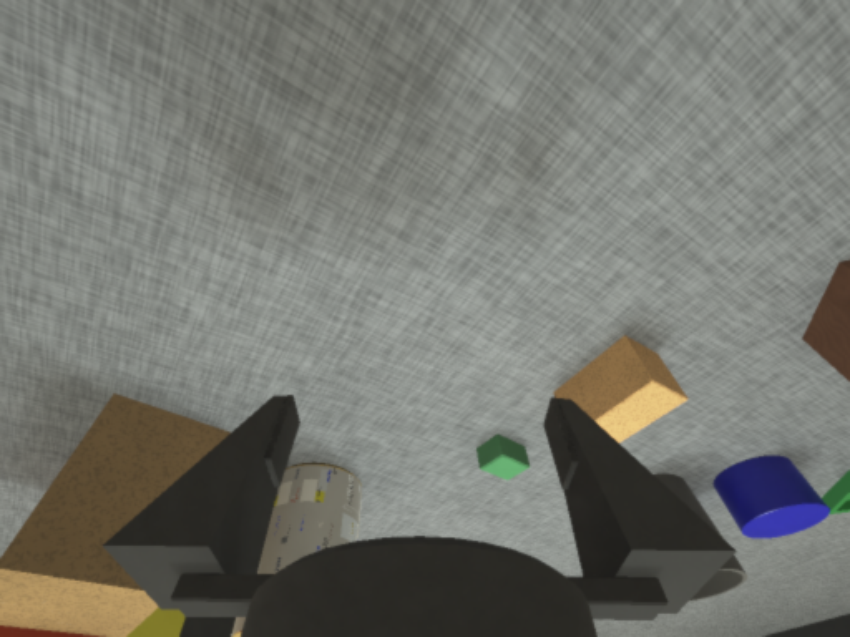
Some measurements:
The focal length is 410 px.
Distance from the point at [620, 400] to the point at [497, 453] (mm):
102
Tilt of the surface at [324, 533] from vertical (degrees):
0
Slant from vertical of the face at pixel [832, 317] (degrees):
0
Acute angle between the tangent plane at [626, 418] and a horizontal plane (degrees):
0
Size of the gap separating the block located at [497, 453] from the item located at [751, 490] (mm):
191
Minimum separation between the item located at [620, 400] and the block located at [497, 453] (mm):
56
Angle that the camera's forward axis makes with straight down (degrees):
40
